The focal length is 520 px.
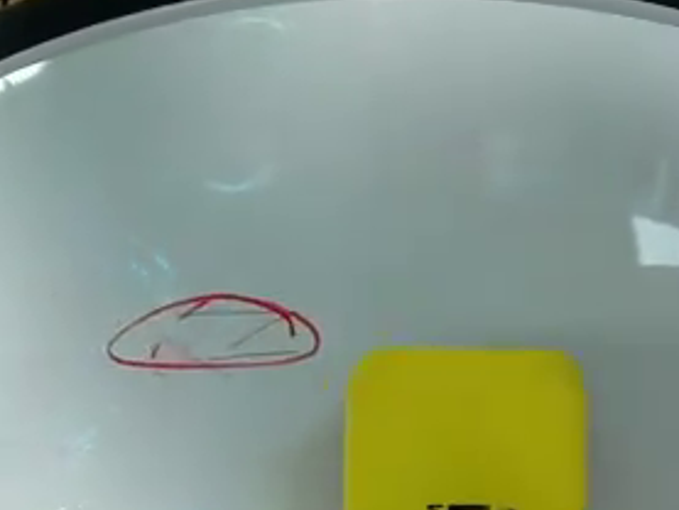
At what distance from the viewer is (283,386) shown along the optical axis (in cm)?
13.3

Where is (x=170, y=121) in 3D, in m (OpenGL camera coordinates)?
(-0.064, 0.051, -0.181)

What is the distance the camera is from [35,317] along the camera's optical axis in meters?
0.156

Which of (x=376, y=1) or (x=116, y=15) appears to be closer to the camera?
(x=376, y=1)

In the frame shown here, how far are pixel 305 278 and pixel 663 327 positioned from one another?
10.3cm

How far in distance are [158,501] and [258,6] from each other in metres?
0.189

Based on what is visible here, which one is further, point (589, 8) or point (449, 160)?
point (589, 8)

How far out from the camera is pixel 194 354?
0.460 feet

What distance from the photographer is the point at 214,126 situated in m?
0.176

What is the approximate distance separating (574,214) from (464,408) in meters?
0.077

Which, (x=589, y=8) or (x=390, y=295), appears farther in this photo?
(x=589, y=8)

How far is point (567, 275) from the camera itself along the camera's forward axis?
13.5 centimetres

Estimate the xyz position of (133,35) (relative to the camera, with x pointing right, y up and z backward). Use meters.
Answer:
(-0.098, 0.103, -0.211)

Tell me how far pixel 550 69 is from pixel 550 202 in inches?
2.34

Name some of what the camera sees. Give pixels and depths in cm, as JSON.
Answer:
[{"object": "yellow eraser", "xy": [464, 474], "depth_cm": 9.2}]

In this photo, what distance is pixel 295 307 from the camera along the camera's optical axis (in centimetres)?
14.2

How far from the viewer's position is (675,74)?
0.166 metres

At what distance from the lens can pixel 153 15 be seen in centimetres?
21.5
